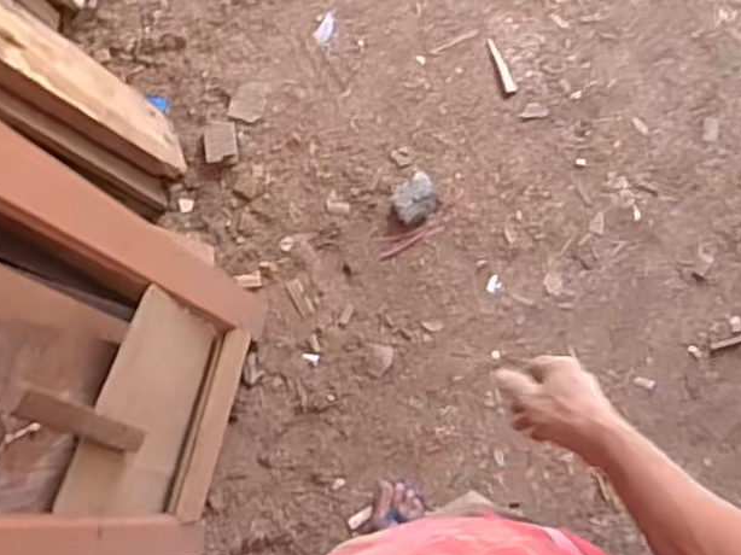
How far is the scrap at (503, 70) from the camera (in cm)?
154.9
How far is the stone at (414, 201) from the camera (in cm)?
147.4
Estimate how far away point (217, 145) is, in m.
1.546
